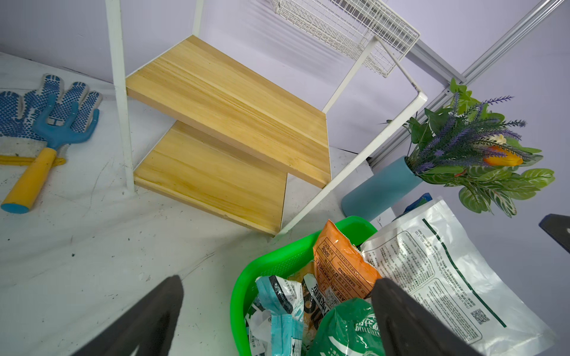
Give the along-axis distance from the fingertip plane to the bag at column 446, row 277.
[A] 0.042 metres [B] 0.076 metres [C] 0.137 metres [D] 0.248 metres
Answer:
[C]
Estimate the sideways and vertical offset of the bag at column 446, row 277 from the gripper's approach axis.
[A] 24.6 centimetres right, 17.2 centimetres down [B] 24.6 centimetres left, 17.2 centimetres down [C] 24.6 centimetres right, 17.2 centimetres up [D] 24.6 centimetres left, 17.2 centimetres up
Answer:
[A]
